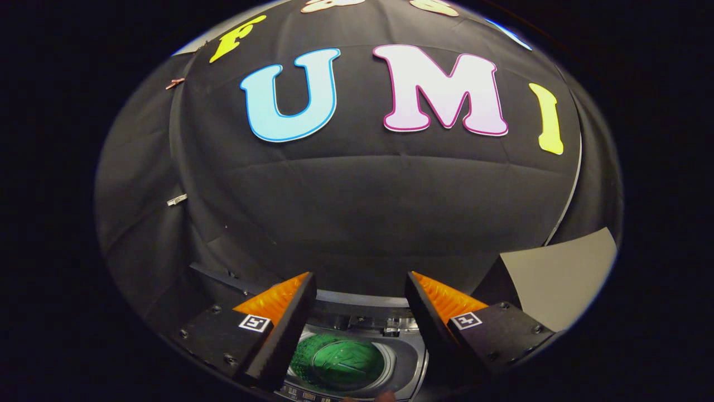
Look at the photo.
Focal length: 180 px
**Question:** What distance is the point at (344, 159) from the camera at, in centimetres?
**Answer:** 47.2

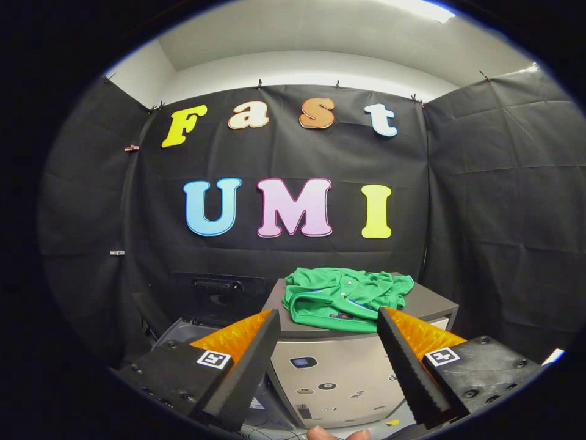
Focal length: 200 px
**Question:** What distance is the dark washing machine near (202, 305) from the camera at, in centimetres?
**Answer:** 61.5

